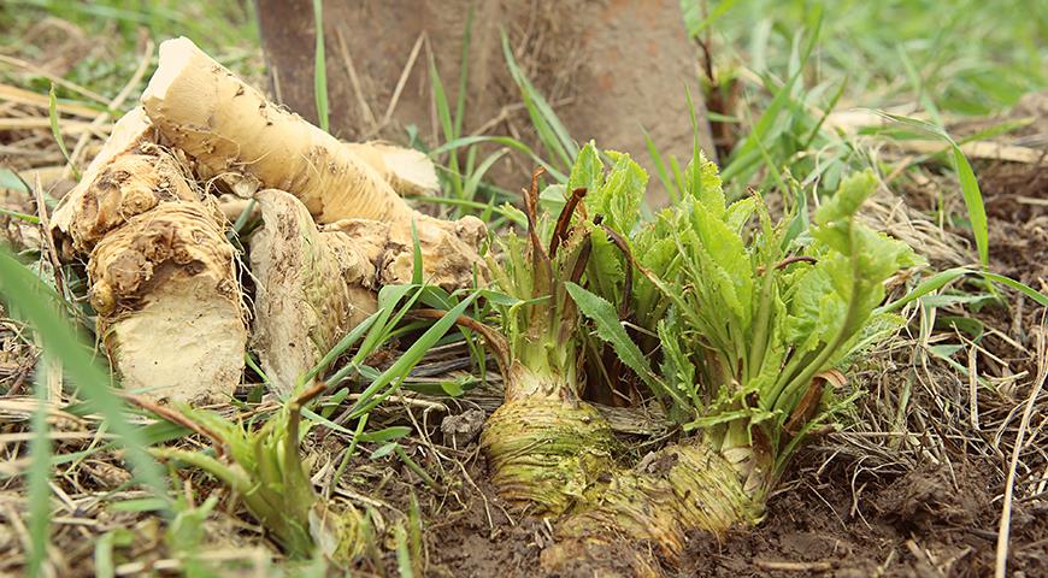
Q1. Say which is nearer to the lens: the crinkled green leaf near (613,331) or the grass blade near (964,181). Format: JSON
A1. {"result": "crinkled green leaf"}

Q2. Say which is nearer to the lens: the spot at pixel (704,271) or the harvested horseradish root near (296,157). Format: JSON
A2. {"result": "spot at pixel (704,271)"}

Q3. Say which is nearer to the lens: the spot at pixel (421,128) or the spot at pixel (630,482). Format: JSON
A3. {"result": "spot at pixel (630,482)"}

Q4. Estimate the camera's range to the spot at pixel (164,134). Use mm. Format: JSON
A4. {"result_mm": 566}

